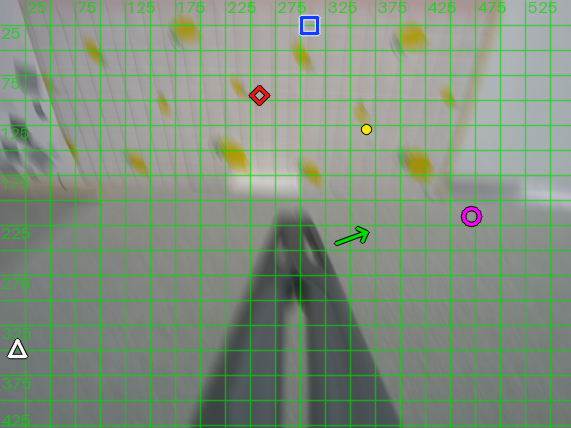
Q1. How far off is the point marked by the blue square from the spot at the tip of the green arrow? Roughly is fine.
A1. 63 centimeters.

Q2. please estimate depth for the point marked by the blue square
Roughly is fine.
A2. 74 centimeters.

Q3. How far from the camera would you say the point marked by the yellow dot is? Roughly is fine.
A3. 87 centimeters.

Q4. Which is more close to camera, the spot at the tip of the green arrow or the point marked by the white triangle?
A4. The point marked by the white triangle.

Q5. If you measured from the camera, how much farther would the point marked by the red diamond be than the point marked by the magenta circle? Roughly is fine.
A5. 45 centimeters.

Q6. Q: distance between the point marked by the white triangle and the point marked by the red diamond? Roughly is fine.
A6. 78 centimeters.

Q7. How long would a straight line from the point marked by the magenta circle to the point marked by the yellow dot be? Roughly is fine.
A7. 54 centimeters.

